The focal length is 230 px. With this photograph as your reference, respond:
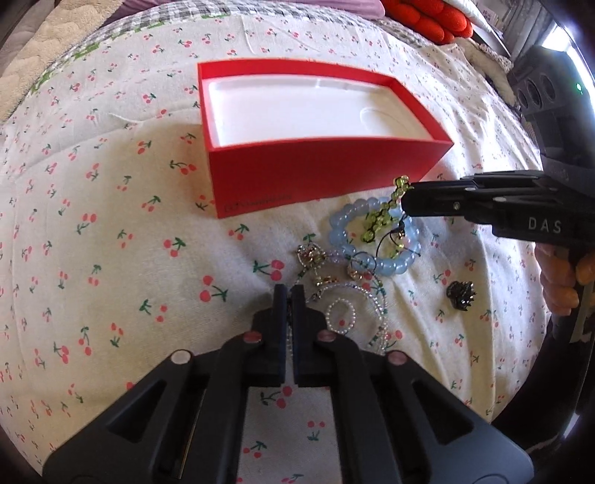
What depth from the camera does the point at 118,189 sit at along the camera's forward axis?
0.384 ft

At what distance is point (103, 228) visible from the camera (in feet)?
0.349

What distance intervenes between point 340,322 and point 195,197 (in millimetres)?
114

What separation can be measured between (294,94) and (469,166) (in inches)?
9.79

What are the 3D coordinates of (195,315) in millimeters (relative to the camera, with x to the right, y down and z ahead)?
(-46, 40, 103)

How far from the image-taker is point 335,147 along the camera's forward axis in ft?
0.346

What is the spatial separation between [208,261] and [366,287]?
0.313ft

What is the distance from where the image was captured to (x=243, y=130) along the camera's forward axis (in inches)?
4.52

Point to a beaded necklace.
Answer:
(371, 297)

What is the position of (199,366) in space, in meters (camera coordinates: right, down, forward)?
(-0.030, 0.045, 0.065)

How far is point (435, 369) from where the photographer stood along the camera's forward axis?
0.114 metres

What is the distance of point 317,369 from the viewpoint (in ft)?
0.215

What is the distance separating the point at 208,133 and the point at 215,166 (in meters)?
0.015

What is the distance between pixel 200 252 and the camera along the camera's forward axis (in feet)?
0.384

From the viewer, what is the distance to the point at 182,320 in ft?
0.329

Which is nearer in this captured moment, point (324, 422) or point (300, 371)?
point (300, 371)

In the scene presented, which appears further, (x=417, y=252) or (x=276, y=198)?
(x=417, y=252)

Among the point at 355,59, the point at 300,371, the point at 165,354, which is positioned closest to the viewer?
the point at 300,371
